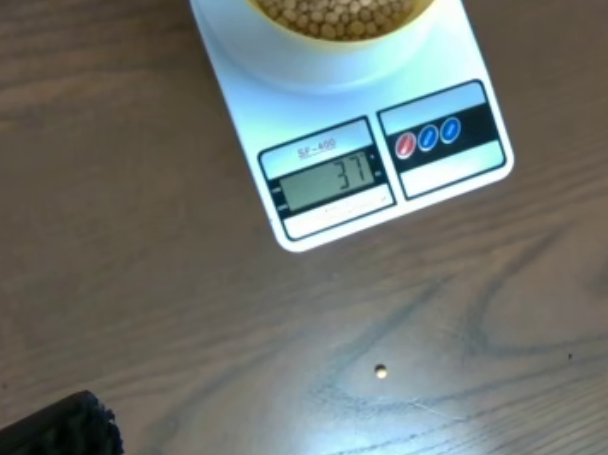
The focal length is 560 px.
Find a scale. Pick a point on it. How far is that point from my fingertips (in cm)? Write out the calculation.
Where the fingertips would meet: pixel (381, 435), depth ~ 9.5 cm
Scale: pixel (372, 134), depth ~ 32.9 cm
Ahead = object depth - fingertip depth = 32.9 - 9.5 = 23.4 cm
Right of the fingertips ~ -0.8 cm
Down from the fingertips ~ -9.6 cm
Straight-line distance = sqrt(ahead**2 + right**2 + down**2) = sqrt(23.4**2 + (-0.8)**2 + (-9.6)**2) = 25.3 cm
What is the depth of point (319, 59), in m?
0.282
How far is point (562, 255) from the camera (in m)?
0.361
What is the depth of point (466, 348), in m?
0.351
